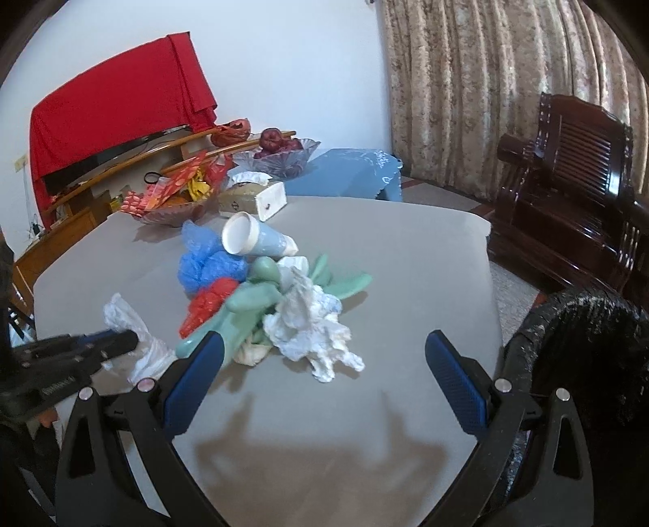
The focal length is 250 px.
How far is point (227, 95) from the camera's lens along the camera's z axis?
52.53 inches

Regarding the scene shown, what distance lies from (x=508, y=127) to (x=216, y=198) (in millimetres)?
1865

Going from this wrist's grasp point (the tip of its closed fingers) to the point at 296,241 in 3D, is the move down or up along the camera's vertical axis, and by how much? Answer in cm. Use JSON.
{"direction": "up", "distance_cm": 7.2}

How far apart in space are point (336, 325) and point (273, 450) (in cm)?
10.6

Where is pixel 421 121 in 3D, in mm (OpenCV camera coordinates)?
(835, -1248, 1780)

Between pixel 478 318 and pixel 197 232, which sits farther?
pixel 197 232

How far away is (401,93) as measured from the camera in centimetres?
184.5

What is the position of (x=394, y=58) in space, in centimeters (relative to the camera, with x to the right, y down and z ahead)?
(65.6, -195.7, 166.8)

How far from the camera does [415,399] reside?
0.161 metres

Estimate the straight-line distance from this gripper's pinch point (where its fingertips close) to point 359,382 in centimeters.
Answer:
8.0

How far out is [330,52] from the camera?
5.009ft

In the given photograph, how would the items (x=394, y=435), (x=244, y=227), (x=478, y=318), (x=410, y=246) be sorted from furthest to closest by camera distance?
(x=410, y=246) > (x=244, y=227) > (x=478, y=318) > (x=394, y=435)

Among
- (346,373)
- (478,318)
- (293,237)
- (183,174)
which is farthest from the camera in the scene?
(183,174)

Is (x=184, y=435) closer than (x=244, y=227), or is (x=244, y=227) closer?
(x=184, y=435)

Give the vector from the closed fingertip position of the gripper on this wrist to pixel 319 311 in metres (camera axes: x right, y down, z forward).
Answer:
(-0.006, -0.003, 0.052)

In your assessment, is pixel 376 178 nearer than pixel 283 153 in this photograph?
No

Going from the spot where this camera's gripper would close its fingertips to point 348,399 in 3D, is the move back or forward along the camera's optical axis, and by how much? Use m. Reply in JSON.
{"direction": "forward", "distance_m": 0.040}

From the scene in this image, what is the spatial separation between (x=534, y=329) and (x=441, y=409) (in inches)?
4.18

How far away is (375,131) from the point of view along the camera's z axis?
218.4cm

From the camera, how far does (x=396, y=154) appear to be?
2.290 meters

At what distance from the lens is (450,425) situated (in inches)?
5.36

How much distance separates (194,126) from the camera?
1.066 m

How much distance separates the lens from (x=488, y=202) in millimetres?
1606

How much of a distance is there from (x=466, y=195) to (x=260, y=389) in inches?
82.73

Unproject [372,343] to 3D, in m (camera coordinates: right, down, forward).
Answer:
(0.042, 0.069, 0.210)

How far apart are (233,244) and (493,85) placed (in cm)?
199.9

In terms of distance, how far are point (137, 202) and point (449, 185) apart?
2152mm
